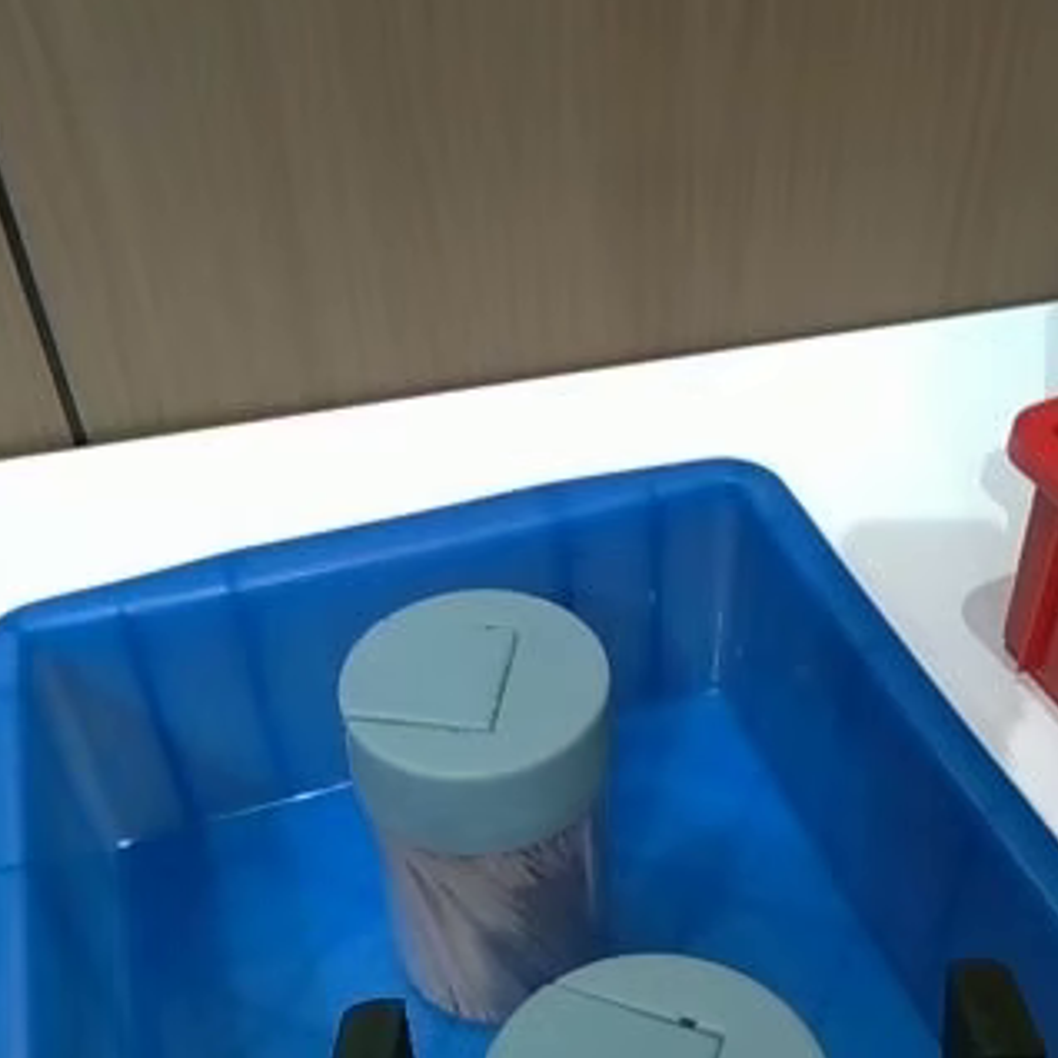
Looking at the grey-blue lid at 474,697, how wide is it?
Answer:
45 millimetres
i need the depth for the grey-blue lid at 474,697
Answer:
230 millimetres
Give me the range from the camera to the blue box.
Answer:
287 millimetres
